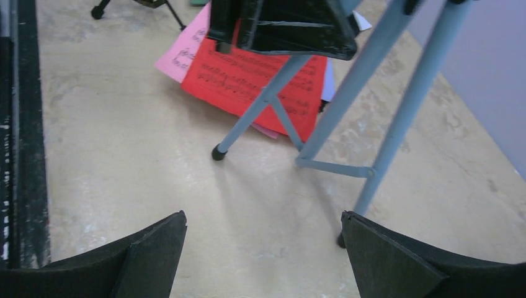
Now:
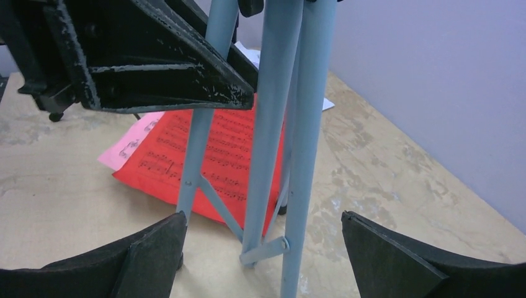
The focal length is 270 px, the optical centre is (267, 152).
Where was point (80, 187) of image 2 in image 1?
[136, 90]
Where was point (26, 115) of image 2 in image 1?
[66, 9]
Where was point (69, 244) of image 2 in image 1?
[138, 139]
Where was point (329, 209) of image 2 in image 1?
[355, 130]
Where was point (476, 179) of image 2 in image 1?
[489, 117]
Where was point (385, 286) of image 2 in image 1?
on the gripper
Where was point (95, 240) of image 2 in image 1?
[159, 138]
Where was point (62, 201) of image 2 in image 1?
[123, 101]
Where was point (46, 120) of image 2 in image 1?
[87, 16]
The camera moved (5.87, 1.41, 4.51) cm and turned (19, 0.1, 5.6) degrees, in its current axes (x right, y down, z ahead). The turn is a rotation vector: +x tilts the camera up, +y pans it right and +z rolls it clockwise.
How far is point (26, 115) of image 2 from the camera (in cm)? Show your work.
Match in image 1: (66, 9)
Lens distortion: small
Without the rotation = (66, 9) rotated by (-19, -0.1, -5.6) degrees = (77, 127)
Disparity in x = 77 - 26 = 51 px
Pixels from centre = 77 - 267 = -190 px
Depth = (focal length * move right - pixels from centre * move ahead) / disparity = (270 * 5.87 - (-190) * 4.51) / 51 = (1584.9 - (-856.9)) / 51 = 2441.8 / 51 = 47.9 cm
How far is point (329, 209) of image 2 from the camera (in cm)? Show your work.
Match in image 1: (355, 130)
Lens distortion: small
Without the rotation = (355, 130) rotated by (-19, -0.1, -5.6) degrees = (358, 212)
Disparity in x = 358 - 329 = 29 px
Pixels from centre = 358 - 267 = 91 px
Depth = (focal length * move right - pixels from centre * move ahead) / disparity = (270 * 5.87 - 91 * 4.51) / 29 = (1584.9 - 410.41) / 29 = 1174.49 / 29 = 40.5 cm
